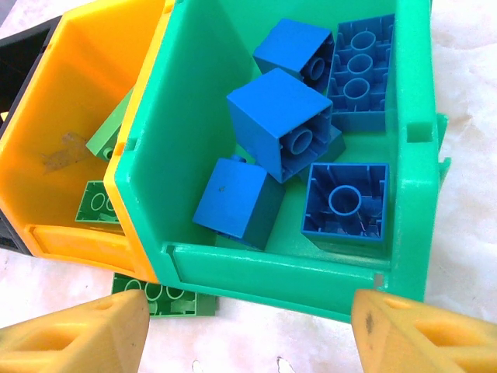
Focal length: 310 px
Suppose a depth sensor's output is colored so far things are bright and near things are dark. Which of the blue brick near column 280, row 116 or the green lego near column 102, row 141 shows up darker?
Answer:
the blue brick
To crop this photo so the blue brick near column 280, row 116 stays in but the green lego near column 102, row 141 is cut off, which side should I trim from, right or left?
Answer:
left
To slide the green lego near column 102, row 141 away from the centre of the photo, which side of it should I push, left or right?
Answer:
right
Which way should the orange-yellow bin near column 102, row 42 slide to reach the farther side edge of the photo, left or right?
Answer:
right
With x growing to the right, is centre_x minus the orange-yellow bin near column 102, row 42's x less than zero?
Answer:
no
